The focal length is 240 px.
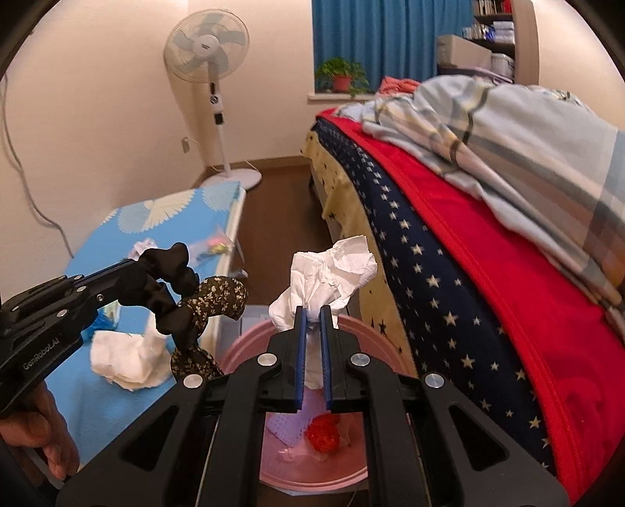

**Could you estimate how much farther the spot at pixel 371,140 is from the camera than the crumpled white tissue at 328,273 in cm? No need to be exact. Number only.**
32

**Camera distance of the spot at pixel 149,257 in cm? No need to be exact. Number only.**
14

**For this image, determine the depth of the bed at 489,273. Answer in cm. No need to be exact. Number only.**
17

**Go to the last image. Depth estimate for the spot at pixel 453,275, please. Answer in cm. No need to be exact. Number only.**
19

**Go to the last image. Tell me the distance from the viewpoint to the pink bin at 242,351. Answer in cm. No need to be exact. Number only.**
31

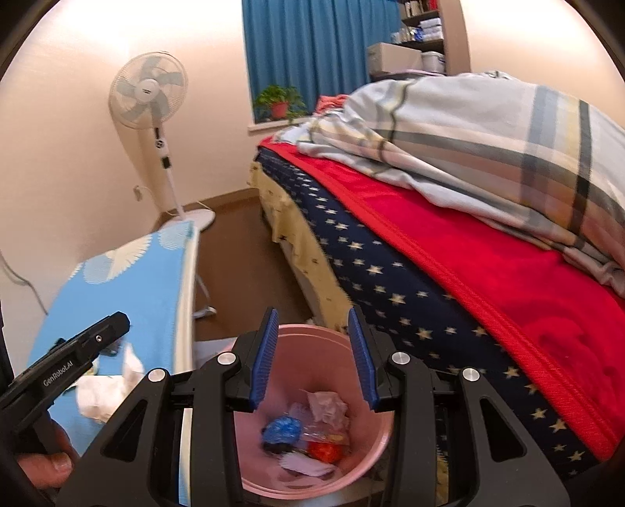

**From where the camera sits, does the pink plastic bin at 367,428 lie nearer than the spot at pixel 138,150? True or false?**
true

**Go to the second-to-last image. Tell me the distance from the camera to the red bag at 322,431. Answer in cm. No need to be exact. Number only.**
36

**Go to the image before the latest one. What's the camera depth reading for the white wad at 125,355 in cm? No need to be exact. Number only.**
23

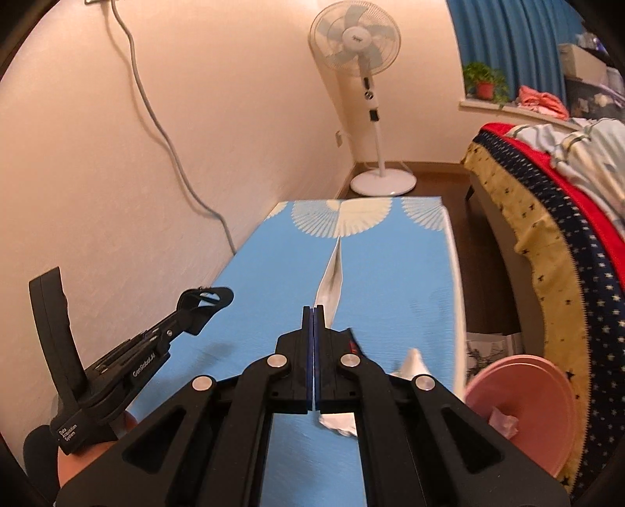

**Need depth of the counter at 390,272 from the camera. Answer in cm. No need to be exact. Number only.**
40

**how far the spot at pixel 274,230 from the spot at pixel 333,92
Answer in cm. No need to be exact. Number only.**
105

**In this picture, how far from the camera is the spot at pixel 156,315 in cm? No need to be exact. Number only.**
35

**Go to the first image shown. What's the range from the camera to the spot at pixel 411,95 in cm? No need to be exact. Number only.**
49

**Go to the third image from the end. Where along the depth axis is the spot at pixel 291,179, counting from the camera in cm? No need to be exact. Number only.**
144

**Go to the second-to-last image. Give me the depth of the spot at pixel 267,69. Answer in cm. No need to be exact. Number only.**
164

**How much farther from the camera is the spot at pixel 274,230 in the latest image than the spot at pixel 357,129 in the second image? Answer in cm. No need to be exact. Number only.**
17

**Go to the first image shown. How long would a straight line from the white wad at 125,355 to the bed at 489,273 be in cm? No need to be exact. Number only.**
42

